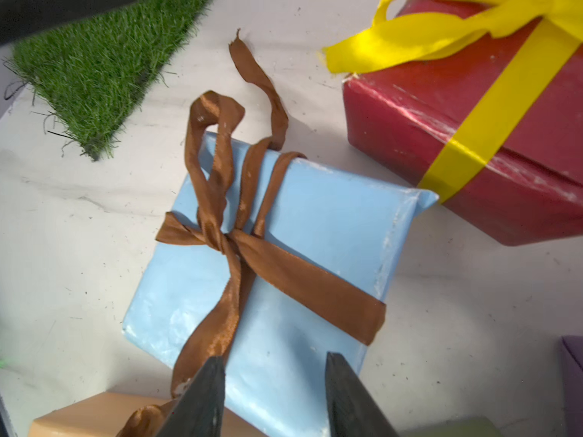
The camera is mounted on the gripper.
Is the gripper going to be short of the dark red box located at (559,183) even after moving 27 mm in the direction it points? yes
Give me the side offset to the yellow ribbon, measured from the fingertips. 72 mm to the right
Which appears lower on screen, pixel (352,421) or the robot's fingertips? pixel (352,421)
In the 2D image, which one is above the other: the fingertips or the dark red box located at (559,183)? the dark red box located at (559,183)
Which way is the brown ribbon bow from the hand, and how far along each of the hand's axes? 35 mm to the right; 3 mm up; 26 mm forward
